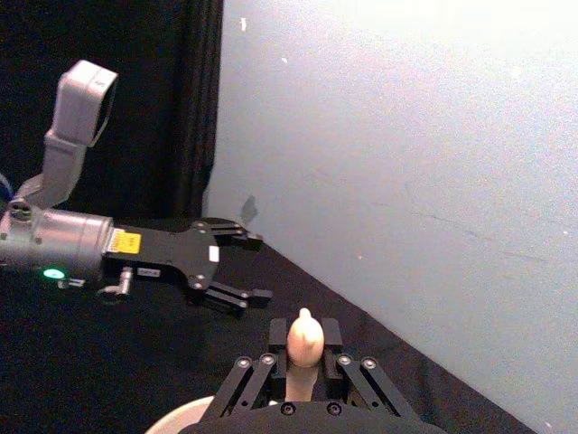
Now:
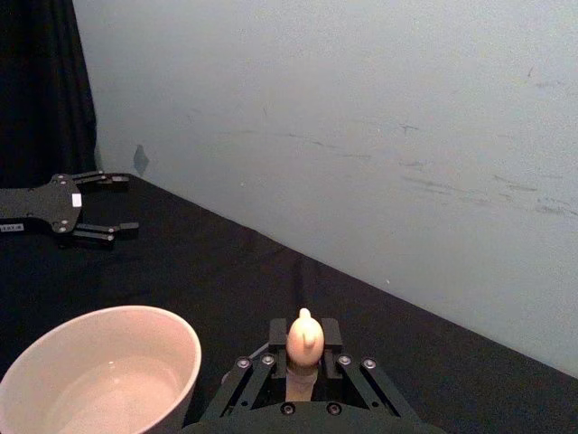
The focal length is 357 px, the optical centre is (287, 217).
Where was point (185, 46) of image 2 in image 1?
[325, 110]
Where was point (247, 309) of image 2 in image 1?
hidden
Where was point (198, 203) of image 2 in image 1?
[301, 266]
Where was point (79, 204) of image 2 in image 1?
[215, 259]
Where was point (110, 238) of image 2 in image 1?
[243, 304]
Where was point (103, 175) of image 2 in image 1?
[238, 230]
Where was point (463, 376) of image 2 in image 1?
out of view
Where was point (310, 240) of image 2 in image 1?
[436, 339]
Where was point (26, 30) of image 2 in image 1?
[177, 81]
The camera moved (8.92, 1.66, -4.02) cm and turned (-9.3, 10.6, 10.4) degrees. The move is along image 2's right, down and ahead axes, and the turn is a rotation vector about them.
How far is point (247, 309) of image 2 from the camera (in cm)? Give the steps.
Same point in image 1: hidden, so can't triangulate
Estimated depth ≈ 43.2 cm
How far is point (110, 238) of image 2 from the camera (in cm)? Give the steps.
Same point in image 1: (243, 304)
Lens distortion: small
With the camera's turn undone = (243, 304) rotated by (9.3, -10.6, -10.4) degrees = (188, 259)
Parallax in x = 188 - 110 = 78 px
Pixels from centre = 188 - 287 = -99 px
Depth = (focal length × move right - pixels from centre × move ahead) / parallax = (357 × 8.92 - (-99) × (-4.02)) / 78 = (3184.44 - 397.98) / 78 = 2786.46 / 78 = 35.7 cm
